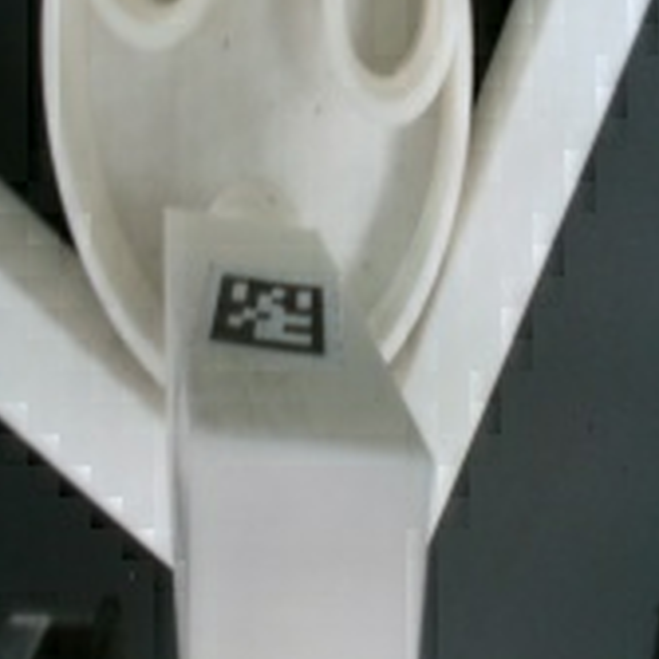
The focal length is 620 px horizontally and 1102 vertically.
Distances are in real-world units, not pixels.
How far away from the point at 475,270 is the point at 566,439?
2.47 inches

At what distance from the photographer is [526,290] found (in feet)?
0.522

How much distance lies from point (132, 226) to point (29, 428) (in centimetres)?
3.9

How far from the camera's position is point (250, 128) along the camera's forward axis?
17.2cm

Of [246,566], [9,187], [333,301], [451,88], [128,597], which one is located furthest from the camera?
[128,597]

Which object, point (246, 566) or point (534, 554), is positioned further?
point (534, 554)

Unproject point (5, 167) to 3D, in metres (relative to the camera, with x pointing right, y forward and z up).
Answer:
(-0.091, 0.180, 0.026)

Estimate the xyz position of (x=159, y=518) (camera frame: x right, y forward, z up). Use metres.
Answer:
(-0.045, 0.168, -0.028)

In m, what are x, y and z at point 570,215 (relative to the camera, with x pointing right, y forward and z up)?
(0.073, 0.186, 0.019)

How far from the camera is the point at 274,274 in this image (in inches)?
5.06

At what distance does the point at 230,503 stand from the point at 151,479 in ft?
0.271

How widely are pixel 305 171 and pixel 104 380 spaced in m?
0.061

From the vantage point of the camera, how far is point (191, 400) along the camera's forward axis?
0.093m

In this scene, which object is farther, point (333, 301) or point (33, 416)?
point (33, 416)

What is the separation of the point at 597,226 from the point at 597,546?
6.1cm

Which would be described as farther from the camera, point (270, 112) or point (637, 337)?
point (637, 337)

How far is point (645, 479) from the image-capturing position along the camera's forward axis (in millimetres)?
201

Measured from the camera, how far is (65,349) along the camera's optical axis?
0.160 metres

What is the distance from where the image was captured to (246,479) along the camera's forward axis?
0.090 m

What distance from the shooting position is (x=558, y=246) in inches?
7.39

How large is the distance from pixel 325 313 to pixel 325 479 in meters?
0.032

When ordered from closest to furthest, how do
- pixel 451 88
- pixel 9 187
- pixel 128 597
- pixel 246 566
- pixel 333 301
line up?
pixel 246 566 < pixel 333 301 < pixel 451 88 < pixel 9 187 < pixel 128 597

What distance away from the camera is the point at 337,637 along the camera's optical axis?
0.095m
